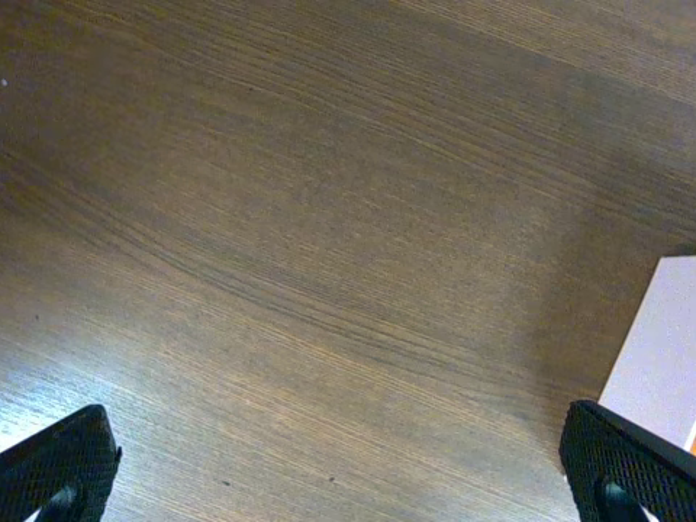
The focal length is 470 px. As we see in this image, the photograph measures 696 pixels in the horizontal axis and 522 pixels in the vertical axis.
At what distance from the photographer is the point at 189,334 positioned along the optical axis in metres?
0.381

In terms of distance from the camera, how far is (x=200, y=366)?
0.380m

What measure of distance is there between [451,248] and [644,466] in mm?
306

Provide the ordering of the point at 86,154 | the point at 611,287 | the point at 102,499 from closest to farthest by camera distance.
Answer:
the point at 102,499, the point at 611,287, the point at 86,154

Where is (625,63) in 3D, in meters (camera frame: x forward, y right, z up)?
(0.370, 0.219, 0.156)

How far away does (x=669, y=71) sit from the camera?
0.368 m

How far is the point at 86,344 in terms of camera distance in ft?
1.266

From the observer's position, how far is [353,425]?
372 mm

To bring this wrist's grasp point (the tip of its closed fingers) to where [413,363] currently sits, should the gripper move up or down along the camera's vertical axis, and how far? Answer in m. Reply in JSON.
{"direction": "down", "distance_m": 0.046}

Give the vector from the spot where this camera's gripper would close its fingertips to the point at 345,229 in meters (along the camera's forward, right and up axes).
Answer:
(0.282, 0.000, 0.059)

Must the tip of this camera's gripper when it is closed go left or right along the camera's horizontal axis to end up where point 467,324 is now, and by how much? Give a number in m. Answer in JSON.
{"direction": "right", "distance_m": 0.095}

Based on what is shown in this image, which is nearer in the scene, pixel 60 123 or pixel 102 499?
pixel 102 499

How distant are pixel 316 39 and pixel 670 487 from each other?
0.389m

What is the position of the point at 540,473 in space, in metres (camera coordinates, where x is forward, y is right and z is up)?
(0.363, 0.149, -0.164)

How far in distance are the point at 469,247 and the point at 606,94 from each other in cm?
16.2

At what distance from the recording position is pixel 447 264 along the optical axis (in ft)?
1.220

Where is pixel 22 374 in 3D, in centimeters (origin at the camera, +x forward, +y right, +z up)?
(38.8, -27.3, -9.5)

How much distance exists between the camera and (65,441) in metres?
0.078

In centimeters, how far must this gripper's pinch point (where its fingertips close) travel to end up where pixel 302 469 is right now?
30.9

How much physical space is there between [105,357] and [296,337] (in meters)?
0.161

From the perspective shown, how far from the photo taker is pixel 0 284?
1.285 ft

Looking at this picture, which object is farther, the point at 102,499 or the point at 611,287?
the point at 611,287

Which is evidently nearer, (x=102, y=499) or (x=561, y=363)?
(x=102, y=499)

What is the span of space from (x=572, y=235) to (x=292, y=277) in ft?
0.729

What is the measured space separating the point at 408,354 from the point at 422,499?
0.374 feet

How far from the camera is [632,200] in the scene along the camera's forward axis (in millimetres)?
366

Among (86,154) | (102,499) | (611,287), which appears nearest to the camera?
(102,499)
